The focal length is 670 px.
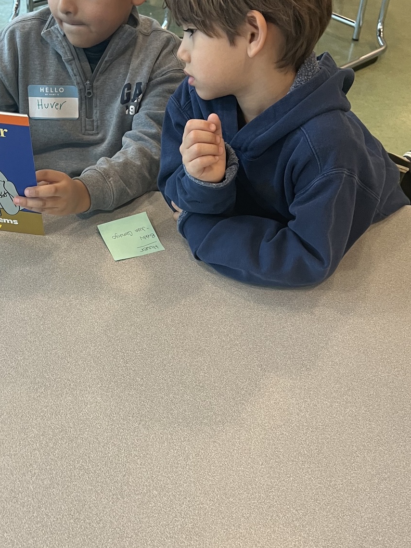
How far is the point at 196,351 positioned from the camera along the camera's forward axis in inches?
34.7

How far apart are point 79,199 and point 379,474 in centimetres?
58

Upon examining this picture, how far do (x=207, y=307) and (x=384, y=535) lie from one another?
14.6 inches

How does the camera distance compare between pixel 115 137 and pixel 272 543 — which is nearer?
pixel 272 543

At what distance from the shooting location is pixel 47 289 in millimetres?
940

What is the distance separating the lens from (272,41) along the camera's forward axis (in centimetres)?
96

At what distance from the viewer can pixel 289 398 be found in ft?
2.76

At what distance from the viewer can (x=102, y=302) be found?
0.93m

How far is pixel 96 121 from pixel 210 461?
0.81m

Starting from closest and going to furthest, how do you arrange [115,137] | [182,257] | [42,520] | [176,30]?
[42,520], [182,257], [115,137], [176,30]

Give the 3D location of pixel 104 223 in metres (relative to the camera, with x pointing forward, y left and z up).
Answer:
(1.08, 0.17, 0.08)

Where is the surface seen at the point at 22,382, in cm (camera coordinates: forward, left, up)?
(81, 23, -13)

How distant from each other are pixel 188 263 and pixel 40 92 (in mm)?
504

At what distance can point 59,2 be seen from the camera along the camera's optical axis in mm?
1172

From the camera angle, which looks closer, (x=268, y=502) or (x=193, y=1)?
(x=268, y=502)

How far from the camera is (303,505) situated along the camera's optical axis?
732 mm

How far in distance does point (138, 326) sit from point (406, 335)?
370 mm

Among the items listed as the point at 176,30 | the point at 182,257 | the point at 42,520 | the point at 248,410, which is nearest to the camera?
the point at 42,520

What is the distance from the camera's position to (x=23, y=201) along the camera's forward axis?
975mm

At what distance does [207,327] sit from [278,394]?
0.14m

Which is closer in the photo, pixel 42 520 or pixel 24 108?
pixel 42 520

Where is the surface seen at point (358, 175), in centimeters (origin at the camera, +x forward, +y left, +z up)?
(99, -22, 14)

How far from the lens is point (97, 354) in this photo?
0.86 m
